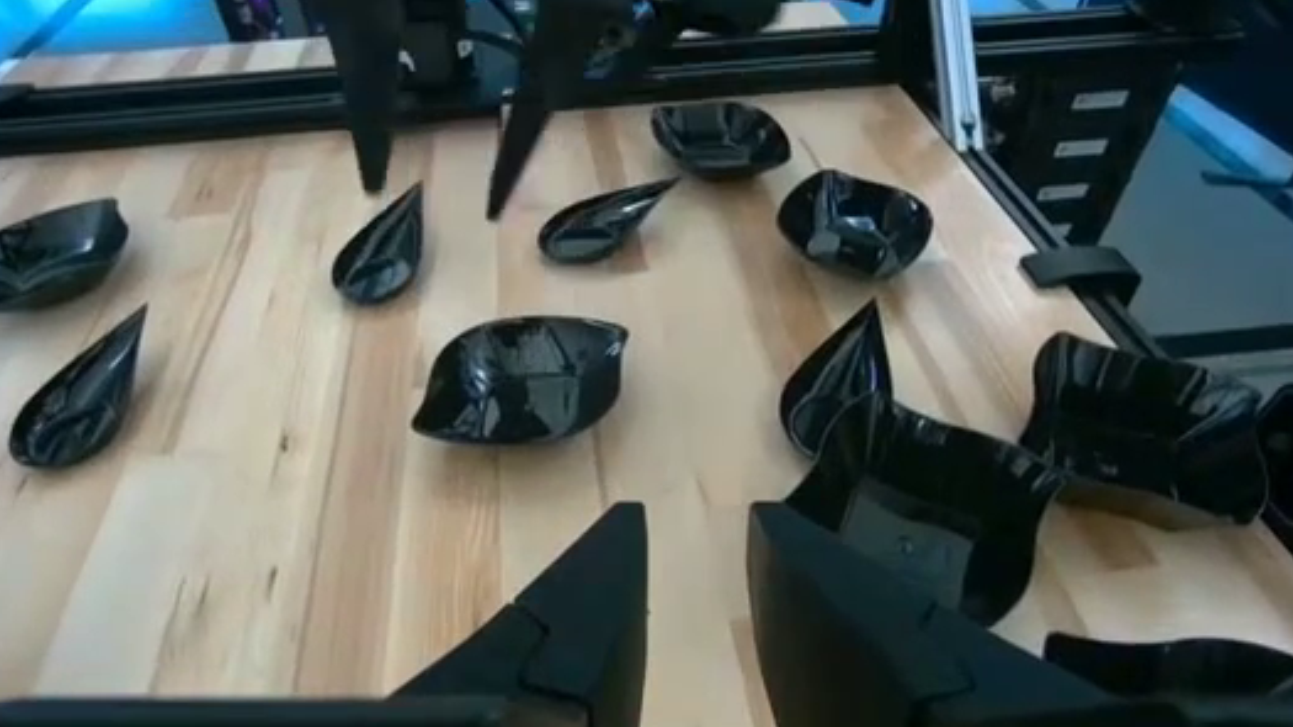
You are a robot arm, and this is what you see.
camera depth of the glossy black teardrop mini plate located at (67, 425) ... 37.5 cm
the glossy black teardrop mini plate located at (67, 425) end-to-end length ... 7.1 cm
